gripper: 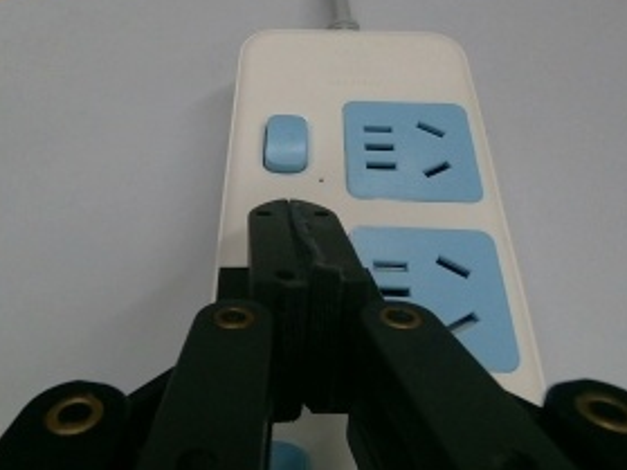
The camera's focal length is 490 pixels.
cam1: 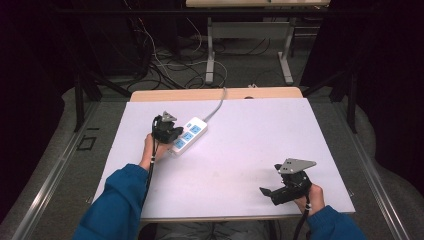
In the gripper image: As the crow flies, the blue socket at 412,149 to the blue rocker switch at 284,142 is 3.4 cm.
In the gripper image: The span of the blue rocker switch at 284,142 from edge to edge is 1.1 cm.
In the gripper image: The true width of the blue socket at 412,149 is 3.4 cm.
